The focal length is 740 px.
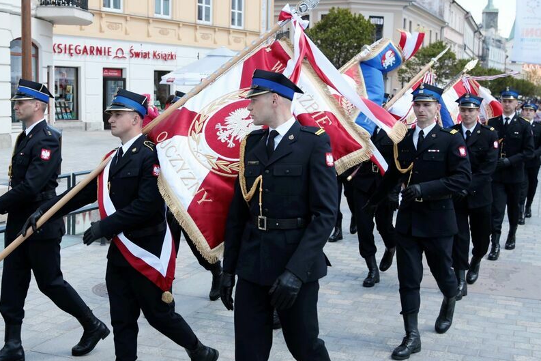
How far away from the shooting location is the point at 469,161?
6.07 metres

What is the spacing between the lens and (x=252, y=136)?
4.24 metres

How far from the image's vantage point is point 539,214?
43.1ft

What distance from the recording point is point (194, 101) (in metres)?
5.01

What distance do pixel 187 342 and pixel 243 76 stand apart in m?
1.88

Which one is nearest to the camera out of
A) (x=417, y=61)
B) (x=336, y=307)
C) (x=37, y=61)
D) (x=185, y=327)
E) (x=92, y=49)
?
(x=185, y=327)

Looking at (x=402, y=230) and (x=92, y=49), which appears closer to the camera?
(x=402, y=230)

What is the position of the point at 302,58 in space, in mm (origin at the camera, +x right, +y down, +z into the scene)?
(220, -843, 5105)

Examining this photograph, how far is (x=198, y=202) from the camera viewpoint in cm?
462

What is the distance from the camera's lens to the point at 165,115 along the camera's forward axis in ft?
15.6

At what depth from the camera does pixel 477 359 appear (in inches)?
222

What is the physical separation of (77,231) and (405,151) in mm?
5126

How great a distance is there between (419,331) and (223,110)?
2.51m

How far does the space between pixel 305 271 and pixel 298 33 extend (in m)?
1.89

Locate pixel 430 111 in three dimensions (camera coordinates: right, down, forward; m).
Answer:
(1.32, -0.57, 6.13)

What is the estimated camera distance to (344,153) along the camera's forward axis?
203 inches

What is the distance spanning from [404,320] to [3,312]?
3.07 meters

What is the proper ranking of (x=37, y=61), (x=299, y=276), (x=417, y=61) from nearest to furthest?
(x=299, y=276), (x=37, y=61), (x=417, y=61)

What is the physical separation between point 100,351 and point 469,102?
15.1ft

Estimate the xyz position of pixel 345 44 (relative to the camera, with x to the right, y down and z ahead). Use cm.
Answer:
(395, -720, 3916)

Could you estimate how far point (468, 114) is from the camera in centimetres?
793

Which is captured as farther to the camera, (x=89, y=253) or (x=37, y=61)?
(x=37, y=61)

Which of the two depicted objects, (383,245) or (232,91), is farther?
(383,245)
